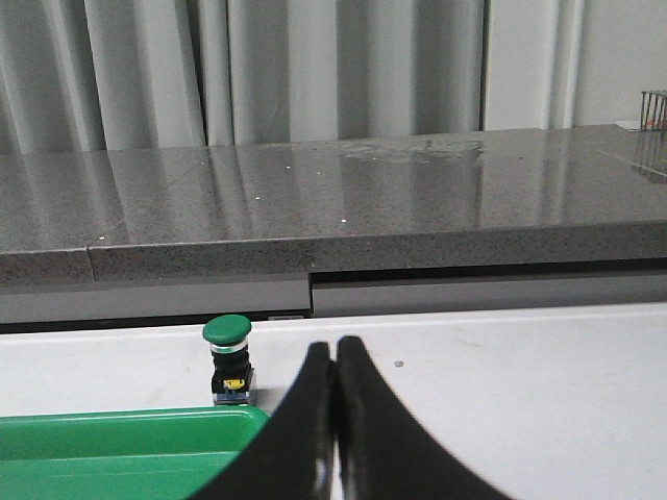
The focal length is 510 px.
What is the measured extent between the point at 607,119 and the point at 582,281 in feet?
2.273

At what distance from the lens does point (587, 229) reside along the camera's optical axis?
0.516 metres

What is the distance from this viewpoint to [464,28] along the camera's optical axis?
1.047m

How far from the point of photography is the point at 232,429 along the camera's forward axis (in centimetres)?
38.4

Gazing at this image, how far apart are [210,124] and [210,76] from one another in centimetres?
9.9

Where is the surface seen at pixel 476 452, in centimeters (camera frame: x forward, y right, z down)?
(37.1, 10.5, 15.4)

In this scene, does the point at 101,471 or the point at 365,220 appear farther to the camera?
the point at 365,220

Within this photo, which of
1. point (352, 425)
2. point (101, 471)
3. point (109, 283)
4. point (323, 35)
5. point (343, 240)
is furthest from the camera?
point (323, 35)

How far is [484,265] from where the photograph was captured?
53.1cm

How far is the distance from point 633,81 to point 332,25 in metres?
0.627

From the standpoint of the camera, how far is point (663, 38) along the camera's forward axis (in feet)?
3.392

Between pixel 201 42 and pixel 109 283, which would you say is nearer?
pixel 109 283

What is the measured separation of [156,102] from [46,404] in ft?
2.555

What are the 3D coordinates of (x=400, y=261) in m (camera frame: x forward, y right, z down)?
(0.530, 0.073, 0.025)

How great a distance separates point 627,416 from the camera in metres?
0.398

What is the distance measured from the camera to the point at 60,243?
1.815 feet

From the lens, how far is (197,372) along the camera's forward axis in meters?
0.484

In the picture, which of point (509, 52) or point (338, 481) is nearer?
point (338, 481)

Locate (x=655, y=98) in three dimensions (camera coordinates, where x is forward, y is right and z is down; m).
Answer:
(1.040, 0.653, -0.280)

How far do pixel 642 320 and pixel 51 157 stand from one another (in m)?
1.067

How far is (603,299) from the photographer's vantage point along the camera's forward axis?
56.0 cm

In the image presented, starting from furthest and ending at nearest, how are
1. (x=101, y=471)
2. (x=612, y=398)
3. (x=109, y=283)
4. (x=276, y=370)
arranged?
1. (x=109, y=283)
2. (x=276, y=370)
3. (x=612, y=398)
4. (x=101, y=471)

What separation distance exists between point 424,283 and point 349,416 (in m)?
0.495
